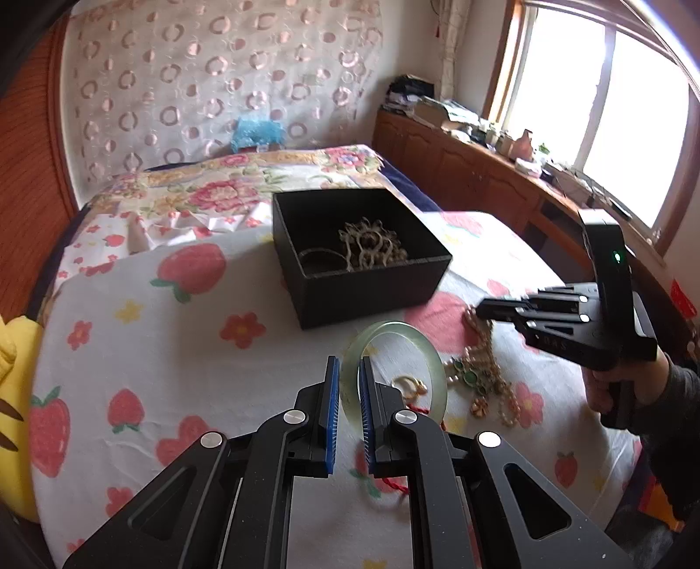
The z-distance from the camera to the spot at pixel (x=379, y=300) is 215 mm.
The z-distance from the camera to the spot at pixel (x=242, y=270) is 242 mm.
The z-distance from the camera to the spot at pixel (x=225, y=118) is 1428 mm.
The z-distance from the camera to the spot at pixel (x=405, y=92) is 1582 mm.
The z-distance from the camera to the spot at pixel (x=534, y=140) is 1099 mm.
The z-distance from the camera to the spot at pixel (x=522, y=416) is 177 mm.
